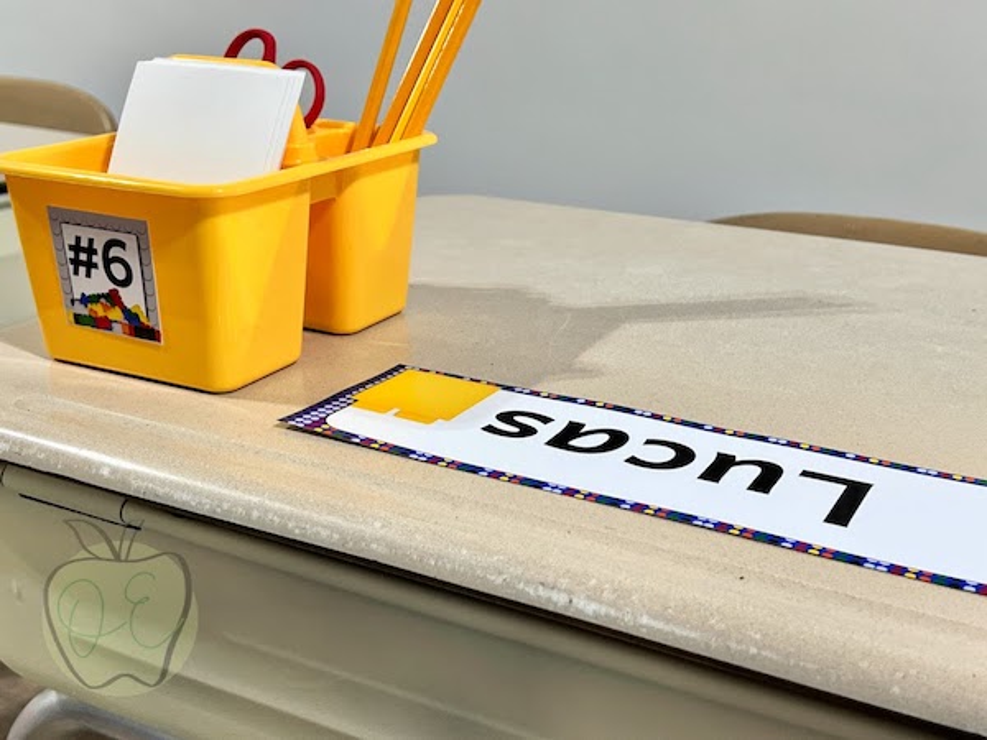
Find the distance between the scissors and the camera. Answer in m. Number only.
0.866
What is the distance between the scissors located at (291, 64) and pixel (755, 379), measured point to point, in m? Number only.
0.273
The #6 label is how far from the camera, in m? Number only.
0.817
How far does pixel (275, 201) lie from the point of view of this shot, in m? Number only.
0.809
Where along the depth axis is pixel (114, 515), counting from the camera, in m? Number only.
0.783
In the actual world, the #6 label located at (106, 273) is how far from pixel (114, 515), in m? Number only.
0.114
